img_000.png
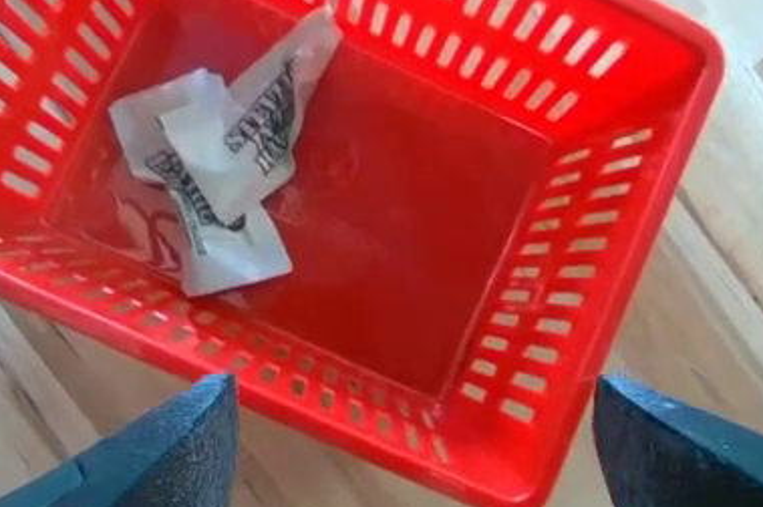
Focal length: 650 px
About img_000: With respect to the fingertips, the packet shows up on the left side of the frame.
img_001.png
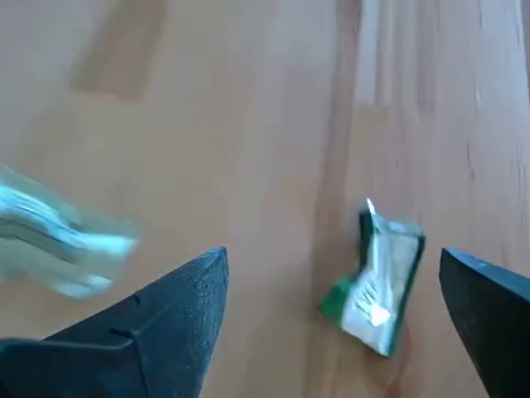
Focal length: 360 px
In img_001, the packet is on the right.
